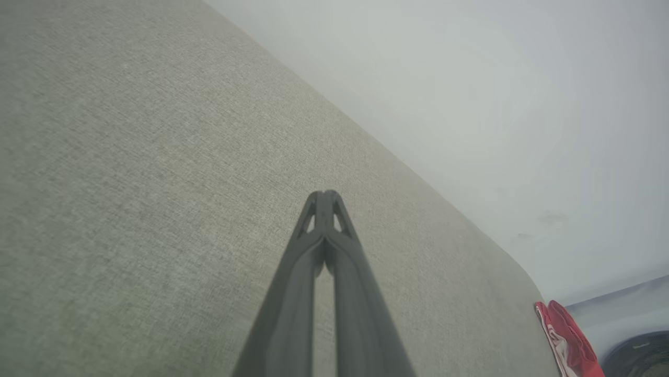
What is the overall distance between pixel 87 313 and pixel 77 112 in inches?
5.01

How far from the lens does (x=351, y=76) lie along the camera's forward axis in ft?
1.905

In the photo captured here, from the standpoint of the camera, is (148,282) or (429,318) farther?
(429,318)

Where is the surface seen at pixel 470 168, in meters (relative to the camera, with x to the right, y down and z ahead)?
(0.365, -0.030, 0.683)

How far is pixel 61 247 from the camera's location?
0.400 ft

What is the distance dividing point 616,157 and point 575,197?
0.455ft

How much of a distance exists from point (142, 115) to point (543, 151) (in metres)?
0.798

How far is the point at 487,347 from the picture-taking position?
0.990 ft

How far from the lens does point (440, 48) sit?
20.70 inches

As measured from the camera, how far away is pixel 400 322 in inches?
9.24

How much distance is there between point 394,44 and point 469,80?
185 millimetres

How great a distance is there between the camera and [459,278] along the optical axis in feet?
1.136

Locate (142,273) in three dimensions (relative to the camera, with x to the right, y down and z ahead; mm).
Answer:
(-107, 52, 138)

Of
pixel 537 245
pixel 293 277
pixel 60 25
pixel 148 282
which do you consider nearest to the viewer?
pixel 293 277

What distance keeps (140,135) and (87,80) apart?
0.058 meters

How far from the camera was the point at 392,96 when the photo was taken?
1.955 feet

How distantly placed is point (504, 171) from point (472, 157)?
0.330 ft

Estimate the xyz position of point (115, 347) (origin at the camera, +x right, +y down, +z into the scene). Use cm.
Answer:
(-10.7, 8.2, 11.7)

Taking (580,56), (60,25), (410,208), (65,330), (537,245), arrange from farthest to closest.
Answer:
(537,245), (580,56), (410,208), (60,25), (65,330)

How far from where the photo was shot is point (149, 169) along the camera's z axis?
16.9 cm

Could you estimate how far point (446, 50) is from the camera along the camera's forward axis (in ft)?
1.724

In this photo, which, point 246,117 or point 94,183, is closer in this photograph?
point 94,183

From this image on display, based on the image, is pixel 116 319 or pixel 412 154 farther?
pixel 412 154
